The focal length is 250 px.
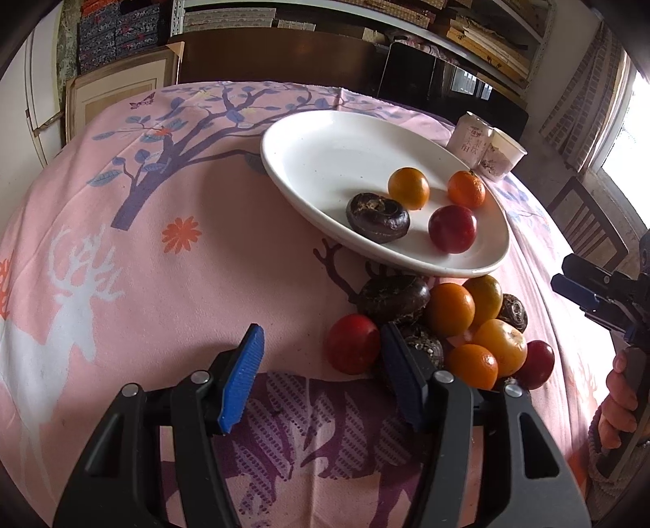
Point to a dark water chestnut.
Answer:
(378,217)

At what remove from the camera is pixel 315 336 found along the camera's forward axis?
0.138 metres

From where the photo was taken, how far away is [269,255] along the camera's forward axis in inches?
6.44

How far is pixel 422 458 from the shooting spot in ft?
0.335

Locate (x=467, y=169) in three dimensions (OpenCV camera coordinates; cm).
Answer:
(18.9, -12.7, 26.6)

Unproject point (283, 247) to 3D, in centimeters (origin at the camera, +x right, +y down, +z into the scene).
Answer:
(-2.6, -1.3, 16.9)

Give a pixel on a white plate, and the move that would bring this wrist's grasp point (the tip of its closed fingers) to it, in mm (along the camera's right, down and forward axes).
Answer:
(325, 134), offset (5, -188, 129)

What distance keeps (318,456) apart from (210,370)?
0.230 feet

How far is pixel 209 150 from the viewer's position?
0.225 m

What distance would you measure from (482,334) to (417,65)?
114.3 cm

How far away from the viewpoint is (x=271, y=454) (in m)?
0.095

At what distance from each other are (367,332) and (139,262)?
152 millimetres

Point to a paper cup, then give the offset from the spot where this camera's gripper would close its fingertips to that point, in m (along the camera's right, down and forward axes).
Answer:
[502,156], offset (0.303, -0.220, 0.177)

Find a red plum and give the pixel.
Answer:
(452, 228)

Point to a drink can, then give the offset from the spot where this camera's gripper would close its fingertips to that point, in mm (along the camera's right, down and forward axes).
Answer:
(471, 138), offset (240, -241, 177)

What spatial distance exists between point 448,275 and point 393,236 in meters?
0.048

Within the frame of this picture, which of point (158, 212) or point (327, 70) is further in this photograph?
point (327, 70)

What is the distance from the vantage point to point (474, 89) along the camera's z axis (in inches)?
59.72

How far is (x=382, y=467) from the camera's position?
98 millimetres

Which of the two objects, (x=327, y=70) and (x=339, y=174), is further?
(x=327, y=70)

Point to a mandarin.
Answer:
[466, 189]

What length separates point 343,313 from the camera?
150 mm

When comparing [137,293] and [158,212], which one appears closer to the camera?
[137,293]
